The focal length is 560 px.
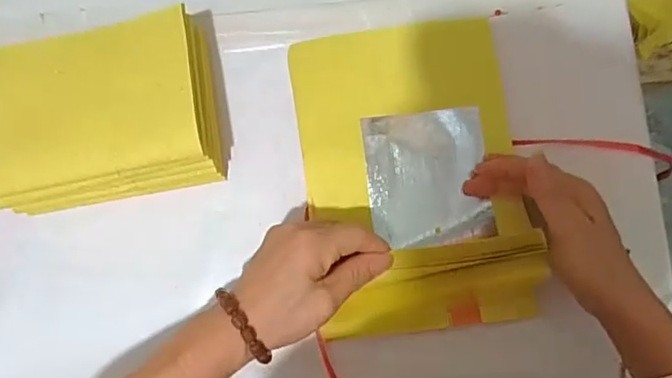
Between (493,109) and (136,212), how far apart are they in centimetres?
31.4

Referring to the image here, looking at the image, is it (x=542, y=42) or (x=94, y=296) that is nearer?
(x=542, y=42)

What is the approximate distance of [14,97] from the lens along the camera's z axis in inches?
15.85

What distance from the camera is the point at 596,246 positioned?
1.147 feet

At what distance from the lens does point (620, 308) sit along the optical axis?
0.345 m

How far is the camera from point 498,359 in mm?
455

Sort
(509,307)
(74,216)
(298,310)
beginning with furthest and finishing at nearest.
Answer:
1. (74,216)
2. (509,307)
3. (298,310)

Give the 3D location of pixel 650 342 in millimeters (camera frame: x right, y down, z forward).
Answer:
(187, 91, 338)

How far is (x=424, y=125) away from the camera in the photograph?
42.8 cm

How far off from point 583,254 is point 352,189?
163 mm

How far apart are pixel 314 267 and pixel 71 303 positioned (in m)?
0.269

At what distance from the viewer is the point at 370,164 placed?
0.421 metres

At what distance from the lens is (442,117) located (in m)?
0.427

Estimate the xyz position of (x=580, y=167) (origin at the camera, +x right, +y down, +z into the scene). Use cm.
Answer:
(18.6, -1.7, 43.0)

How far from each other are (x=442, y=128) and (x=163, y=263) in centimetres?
27.2

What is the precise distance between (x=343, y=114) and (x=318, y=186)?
0.193ft

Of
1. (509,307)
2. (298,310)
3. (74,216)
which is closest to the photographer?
(298,310)

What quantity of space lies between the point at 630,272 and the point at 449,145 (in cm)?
14.9

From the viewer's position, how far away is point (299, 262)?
337mm

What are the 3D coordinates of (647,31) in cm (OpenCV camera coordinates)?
(50.8, -25.7, 91.6)

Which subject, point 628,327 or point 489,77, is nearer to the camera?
point 628,327

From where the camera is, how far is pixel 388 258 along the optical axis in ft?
1.221

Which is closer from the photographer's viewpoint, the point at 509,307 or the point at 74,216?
the point at 509,307
